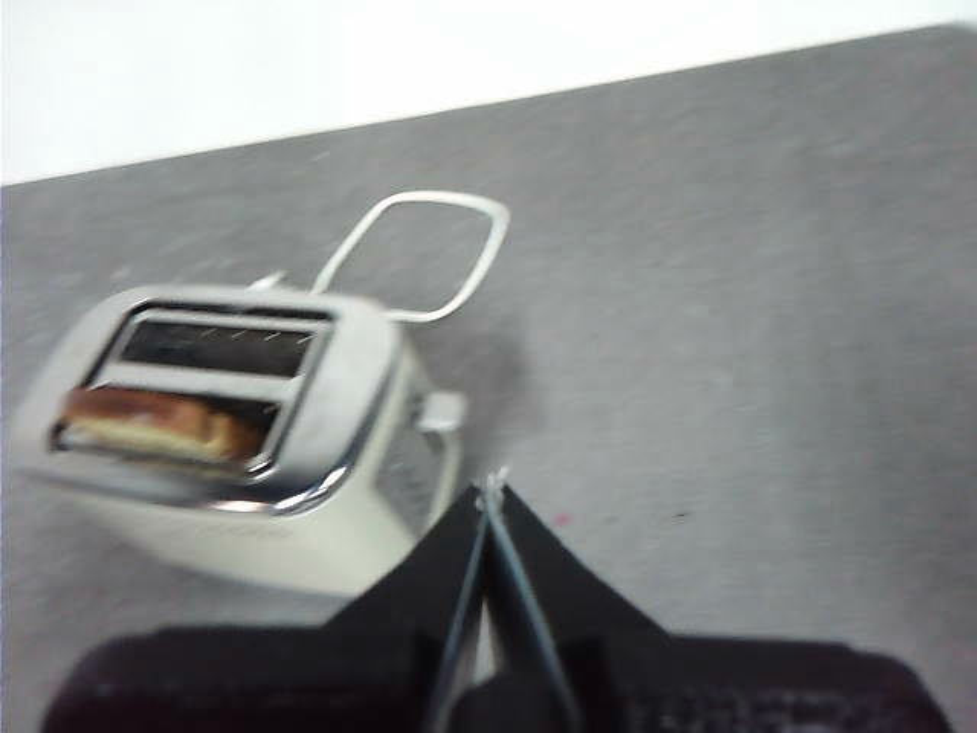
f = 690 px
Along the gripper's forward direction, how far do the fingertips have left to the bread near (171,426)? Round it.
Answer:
0.23 m more.
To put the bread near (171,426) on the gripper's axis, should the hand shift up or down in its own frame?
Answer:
Shift down.
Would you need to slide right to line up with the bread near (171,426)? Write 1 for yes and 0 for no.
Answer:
0
